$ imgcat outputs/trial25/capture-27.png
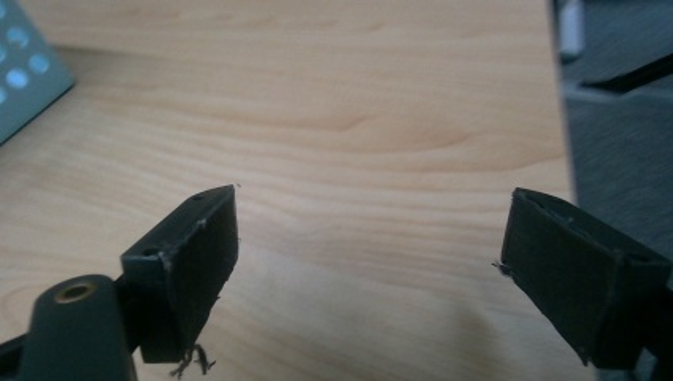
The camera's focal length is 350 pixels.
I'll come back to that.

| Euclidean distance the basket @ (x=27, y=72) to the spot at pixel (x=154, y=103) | 7.0 cm. |
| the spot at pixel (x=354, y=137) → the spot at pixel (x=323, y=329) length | 9.3 cm. |
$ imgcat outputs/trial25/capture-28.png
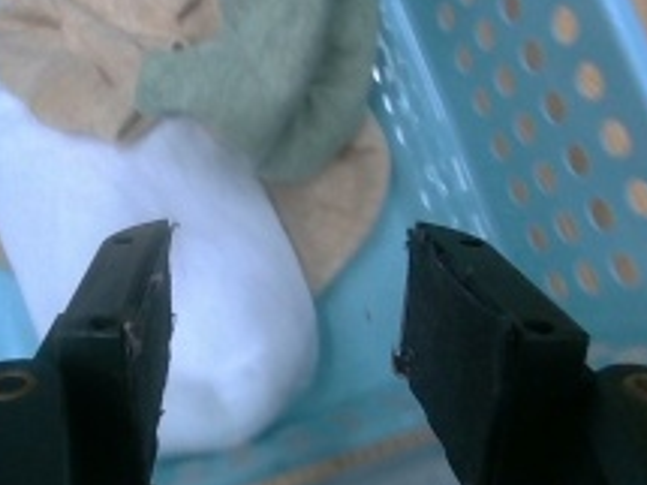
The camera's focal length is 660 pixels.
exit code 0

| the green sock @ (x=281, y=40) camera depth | 16.5 cm. |
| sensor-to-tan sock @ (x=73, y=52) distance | 20.0 cm. |
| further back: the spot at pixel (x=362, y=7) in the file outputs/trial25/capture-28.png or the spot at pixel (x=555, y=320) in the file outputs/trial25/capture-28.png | The spot at pixel (x=362, y=7) in the file outputs/trial25/capture-28.png. |
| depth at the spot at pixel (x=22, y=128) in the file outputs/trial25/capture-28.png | 18.9 cm. |
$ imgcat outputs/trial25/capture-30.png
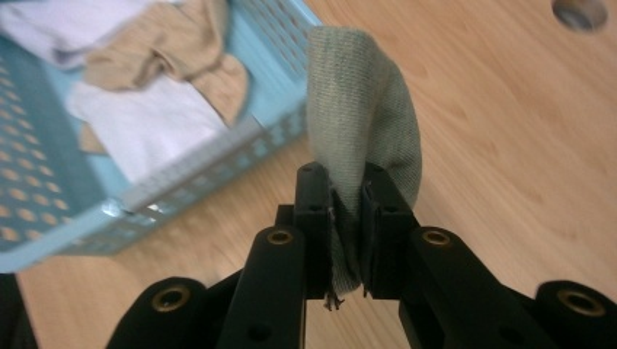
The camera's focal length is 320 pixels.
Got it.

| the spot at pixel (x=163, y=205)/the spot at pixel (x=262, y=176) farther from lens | The spot at pixel (x=262, y=176). |
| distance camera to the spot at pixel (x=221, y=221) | 23.4 cm. |
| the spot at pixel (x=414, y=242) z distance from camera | 7.0 cm. |
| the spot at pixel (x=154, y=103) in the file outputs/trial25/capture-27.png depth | 20.2 cm. |
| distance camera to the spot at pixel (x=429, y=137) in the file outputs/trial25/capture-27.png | 16.6 cm. |
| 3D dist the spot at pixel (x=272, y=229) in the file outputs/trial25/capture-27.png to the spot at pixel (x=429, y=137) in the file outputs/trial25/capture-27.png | 8.6 cm. |
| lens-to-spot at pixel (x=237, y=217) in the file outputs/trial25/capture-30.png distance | 23.5 cm. |
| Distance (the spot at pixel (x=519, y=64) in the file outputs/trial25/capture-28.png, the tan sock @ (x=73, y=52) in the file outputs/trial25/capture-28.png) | 13.3 cm. |
